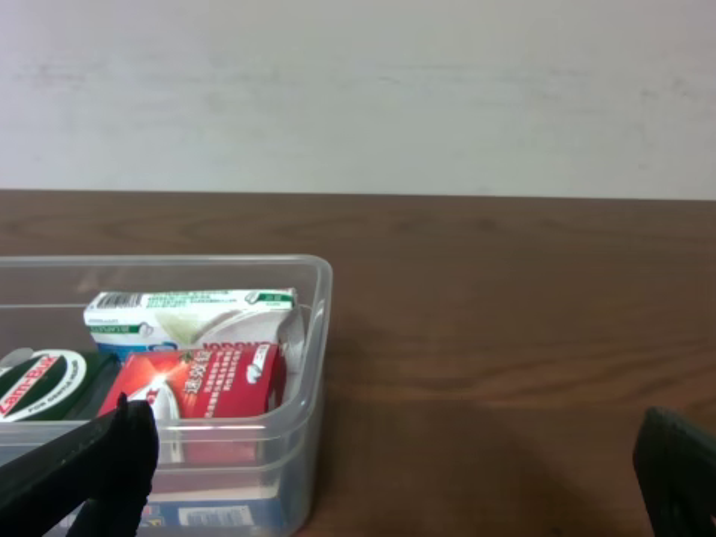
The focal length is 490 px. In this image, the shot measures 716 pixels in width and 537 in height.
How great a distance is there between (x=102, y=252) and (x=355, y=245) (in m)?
0.256

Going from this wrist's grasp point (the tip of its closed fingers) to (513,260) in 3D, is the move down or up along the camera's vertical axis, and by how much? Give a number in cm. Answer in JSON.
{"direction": "up", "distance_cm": 4.3}

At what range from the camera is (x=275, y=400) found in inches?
9.69

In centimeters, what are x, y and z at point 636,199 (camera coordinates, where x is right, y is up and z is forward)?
(35.5, 8.9, 58.8)

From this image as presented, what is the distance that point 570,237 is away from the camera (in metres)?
0.506

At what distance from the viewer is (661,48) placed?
1.641 ft

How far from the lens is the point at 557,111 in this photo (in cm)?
54.3

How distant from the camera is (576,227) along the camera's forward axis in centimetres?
52.5

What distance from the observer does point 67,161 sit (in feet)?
2.082

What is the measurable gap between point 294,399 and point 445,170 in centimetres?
44.6

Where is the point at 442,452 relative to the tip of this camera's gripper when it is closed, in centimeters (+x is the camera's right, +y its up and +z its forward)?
(4.4, -7.6, 19.3)

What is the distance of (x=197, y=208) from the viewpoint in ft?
1.944

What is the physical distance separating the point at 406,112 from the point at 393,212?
0.116 metres

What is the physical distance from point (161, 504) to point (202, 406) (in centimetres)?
4.4

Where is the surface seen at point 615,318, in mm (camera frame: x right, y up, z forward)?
(214, -41, 385)

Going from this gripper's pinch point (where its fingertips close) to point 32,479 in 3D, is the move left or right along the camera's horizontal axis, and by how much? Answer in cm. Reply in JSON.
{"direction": "left", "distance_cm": 5.1}

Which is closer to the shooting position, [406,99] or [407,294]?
[407,294]

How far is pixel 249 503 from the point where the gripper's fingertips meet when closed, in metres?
0.145

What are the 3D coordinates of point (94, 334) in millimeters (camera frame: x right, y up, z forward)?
(-151, -38, 291)

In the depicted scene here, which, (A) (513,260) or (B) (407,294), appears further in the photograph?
(A) (513,260)

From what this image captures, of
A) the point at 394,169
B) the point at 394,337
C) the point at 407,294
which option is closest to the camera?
the point at 394,337

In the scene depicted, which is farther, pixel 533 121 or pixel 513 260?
pixel 533 121

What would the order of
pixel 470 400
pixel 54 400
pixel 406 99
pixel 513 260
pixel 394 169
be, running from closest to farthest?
pixel 54 400 < pixel 470 400 < pixel 513 260 < pixel 406 99 < pixel 394 169

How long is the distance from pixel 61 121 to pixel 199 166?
0.552 feet

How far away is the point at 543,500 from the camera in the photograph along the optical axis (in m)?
0.257

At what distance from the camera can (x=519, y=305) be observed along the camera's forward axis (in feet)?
1.336

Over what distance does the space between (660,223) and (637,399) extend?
305 millimetres
